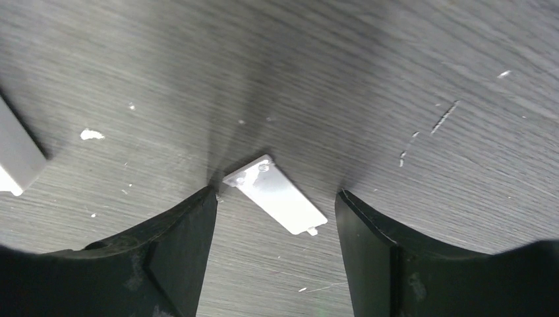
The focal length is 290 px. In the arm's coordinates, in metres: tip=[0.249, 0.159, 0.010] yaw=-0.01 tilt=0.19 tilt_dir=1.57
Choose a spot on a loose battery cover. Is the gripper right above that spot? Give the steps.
Loose battery cover: pixel (280, 196)
Where the gripper would land: (275, 191)
Gap right in the picture ≈ 0.003 m
Gap up in the picture ≈ -0.004 m
Picture right, in the arm's axes = (cos(yaw), sin(yaw)) = (cos(-0.01), sin(-0.01)) = (1.000, -0.010)
Picture up, in the arm's axes = (-sin(yaw), cos(yaw)) = (0.010, 1.000)
Move = gap right × picture right + gap up × picture up = 0.003 × (1.000, -0.010) + (-0.004) × (0.010, 1.000) = (0.003, -0.004) m
New position = tip + move = (0.249, 0.159) + (0.003, -0.004) = (0.252, 0.155) m
Distance to move = √(0.003² + (-0.004)²) = 0.005 m
Lined up (within 0.02 m)? 0.005 < 0.02, so yes
